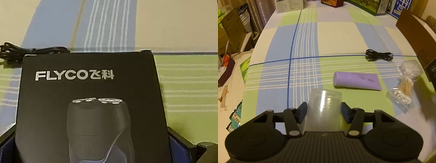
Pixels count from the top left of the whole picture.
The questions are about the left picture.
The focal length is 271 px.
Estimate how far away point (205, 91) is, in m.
0.259
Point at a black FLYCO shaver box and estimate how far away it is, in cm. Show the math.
Location: (89, 105)
Edge pixels: (16, 126), (166, 130)
Size in the image = √((166 - 16)² + (130 - 126)²) = 150 px
True size ≈ 6.7 cm
Distance = focal length × true size / size in the image = 271 × 6.7 / 150 = 12.1 cm
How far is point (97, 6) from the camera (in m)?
0.366
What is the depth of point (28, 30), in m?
0.359
